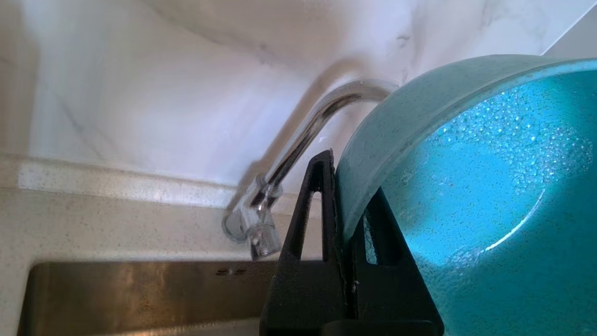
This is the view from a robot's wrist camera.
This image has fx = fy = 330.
| the teal bowl at pixel (485, 204)/the chrome tap at pixel (306, 138) farther from lens | The chrome tap |
| true distance the chrome tap at pixel (306, 138) to the spot at pixel (559, 174) | 0.297 metres |
| the spot at pixel (559, 174) z distance from camera | 0.157 metres |
| camera depth of the spot at pixel (226, 151) | 0.484 metres |
| camera-nearest of the spot at pixel (136, 169) and the spot at pixel (115, 46) | The spot at pixel (115, 46) |
| the spot at pixel (303, 55) z-depth | 0.418 metres |
